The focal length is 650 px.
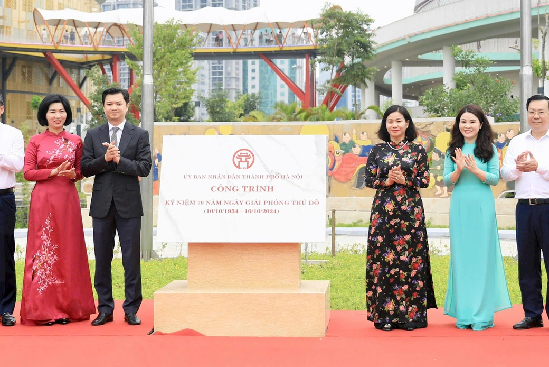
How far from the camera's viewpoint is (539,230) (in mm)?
4906

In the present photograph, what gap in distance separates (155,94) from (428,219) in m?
14.0

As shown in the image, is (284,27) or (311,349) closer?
(311,349)

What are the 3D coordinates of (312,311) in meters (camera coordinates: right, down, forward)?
(0.28, 0.93, 4.72)

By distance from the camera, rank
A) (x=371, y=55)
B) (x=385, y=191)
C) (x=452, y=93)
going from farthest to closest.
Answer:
(x=371, y=55) > (x=452, y=93) > (x=385, y=191)

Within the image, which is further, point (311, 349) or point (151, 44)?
point (151, 44)

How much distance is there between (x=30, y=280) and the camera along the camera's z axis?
5.09 m

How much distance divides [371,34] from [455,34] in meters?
3.64

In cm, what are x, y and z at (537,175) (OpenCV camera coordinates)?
(197, -6, 495)

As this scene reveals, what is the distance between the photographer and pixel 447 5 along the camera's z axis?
26739mm

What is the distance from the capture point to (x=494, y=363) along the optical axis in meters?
3.88

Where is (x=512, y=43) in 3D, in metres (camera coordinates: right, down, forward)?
(12.49, -7.35, 34.66)

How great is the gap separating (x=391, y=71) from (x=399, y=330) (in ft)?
95.4

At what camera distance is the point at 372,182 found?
16.7 ft

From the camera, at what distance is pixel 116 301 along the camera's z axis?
21.1 ft

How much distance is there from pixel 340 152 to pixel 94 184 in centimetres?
1179

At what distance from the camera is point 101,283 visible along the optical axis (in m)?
5.14

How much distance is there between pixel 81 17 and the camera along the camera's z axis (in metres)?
37.4

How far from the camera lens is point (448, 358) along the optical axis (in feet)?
13.1

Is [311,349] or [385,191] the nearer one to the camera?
[311,349]

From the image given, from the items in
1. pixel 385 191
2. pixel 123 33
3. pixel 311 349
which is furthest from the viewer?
pixel 123 33

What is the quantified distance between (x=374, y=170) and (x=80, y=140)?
2407mm

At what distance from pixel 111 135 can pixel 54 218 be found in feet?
2.62
